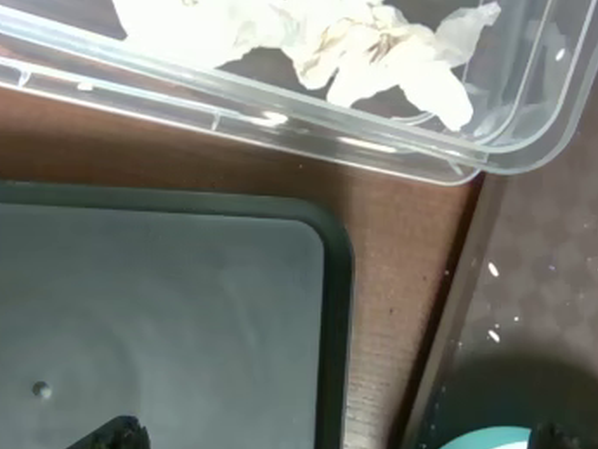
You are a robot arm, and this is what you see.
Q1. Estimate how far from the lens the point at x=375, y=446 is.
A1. 0.260 m.

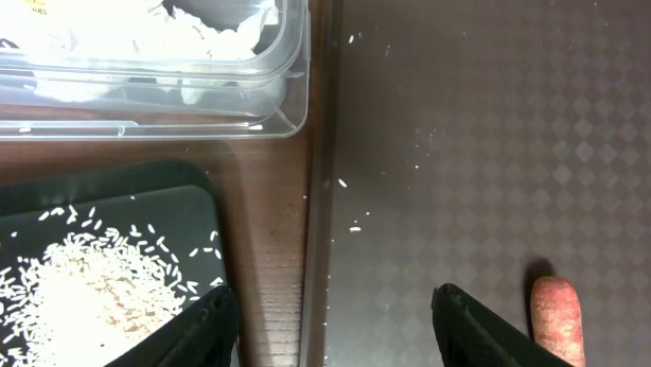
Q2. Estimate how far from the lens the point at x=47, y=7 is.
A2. 0.197 m.

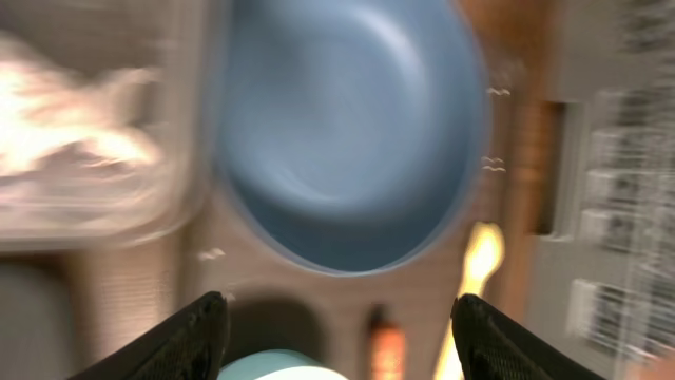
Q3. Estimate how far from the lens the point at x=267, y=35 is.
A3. 0.223 m.

